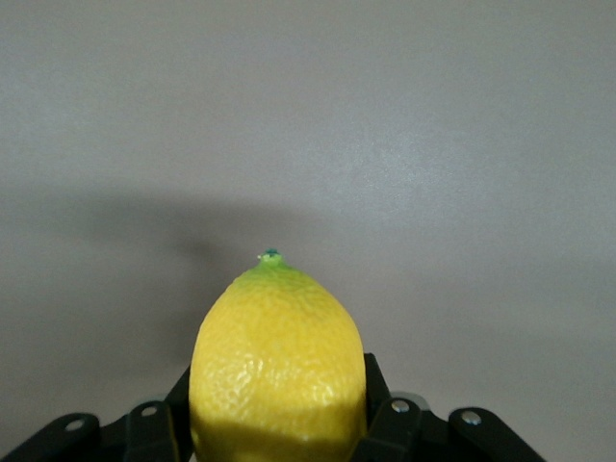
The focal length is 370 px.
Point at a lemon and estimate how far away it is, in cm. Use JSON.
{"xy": [276, 387], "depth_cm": 10.9}
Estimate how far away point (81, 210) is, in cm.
25.7
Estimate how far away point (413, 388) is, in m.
0.279
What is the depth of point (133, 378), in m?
0.270
